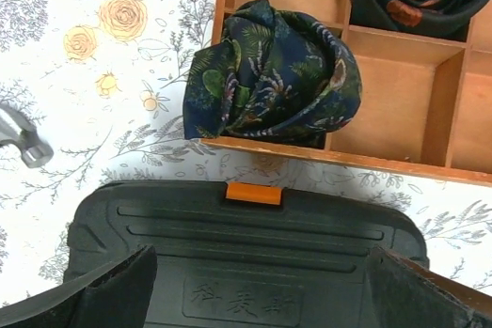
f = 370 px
### If the jaws kept going straight ahead, would they pass within 3 cm of the flipped-out orange latch?
[1] No
[2] Yes
[1] No

### Give the distance from the end effector fingertips to the tool case seen at (260, 309).
[1] 6.2 cm
[2] 10.8 cm
[3] 3.5 cm
[2] 10.8 cm

### depth from camera for the flipped-out orange latch
[1] 24.4 cm
[2] 16.3 cm
[1] 24.4 cm

